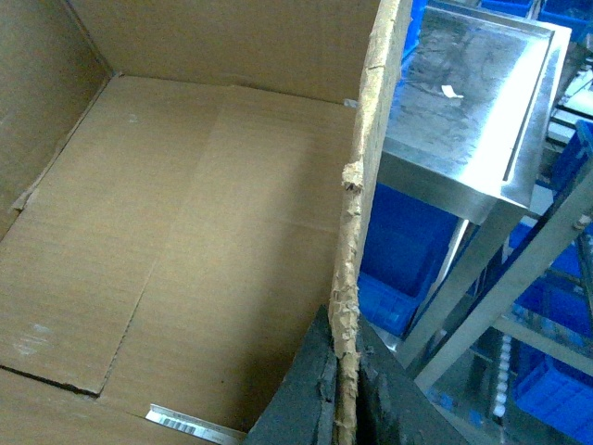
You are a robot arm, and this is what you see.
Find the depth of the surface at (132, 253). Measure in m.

Close to 0.299 metres.

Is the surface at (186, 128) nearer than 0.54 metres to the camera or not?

Yes

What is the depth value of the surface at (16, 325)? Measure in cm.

27.6 centimetres.

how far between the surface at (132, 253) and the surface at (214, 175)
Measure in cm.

Approximately 9.3 centimetres.

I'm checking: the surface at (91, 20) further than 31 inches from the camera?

No

